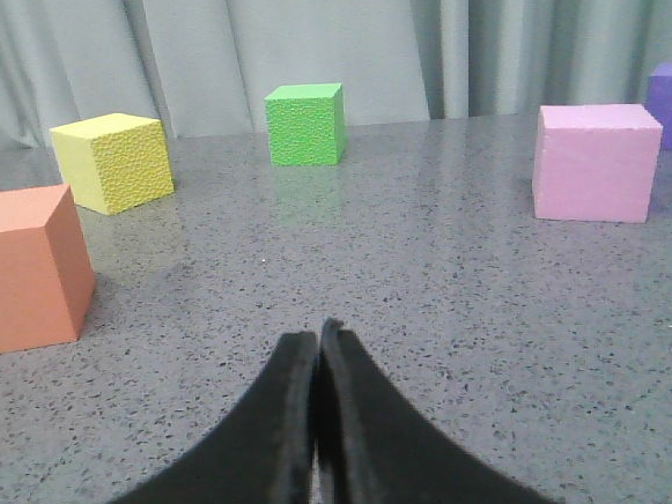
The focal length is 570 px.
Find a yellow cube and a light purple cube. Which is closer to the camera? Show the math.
Yellow cube: at (111, 155), depth ≈ 41.9 cm
Light purple cube: at (597, 149), depth ≈ 33.8 cm
Compare the depths: 33.8 < 41.9
Closer: light purple cube
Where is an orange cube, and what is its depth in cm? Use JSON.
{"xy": [19, 271], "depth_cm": 25.9}
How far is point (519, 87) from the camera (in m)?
0.62
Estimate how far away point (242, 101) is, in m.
0.62
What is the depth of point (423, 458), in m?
0.07
